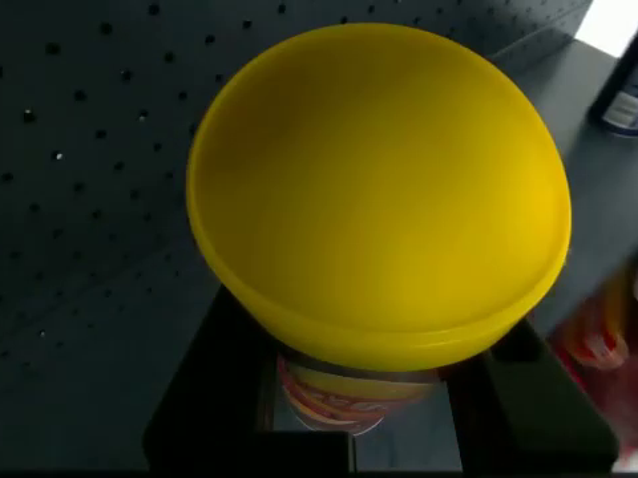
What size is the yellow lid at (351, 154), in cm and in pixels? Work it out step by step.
Actual size: about 6.6 cm
Opposite edges: (283, 41), (472, 355)
Size in pixels = sqrt((472 - 283)^2 + (355 - 41)^2) = 366 px
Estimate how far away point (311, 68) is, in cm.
8.4
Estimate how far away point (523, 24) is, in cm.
49.7
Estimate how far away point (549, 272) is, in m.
0.07
